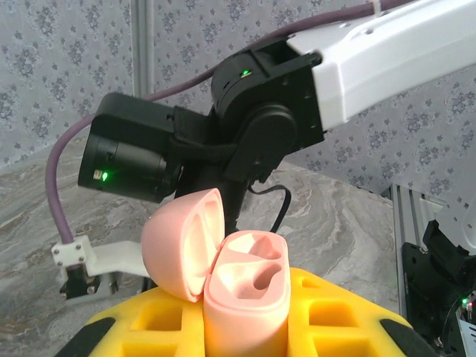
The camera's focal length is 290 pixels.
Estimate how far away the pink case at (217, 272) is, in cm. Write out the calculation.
Real size ≈ 3.5 cm
Opposite edges: (149, 272), (289, 272)
Size in pixels = 289 - 149 = 140 px
Depth = focal length × real size / size in pixels = 290 × 3.5 / 140 = 7.2 cm
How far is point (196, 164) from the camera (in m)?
0.22
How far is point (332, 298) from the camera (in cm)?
7.0
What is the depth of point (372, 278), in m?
0.48
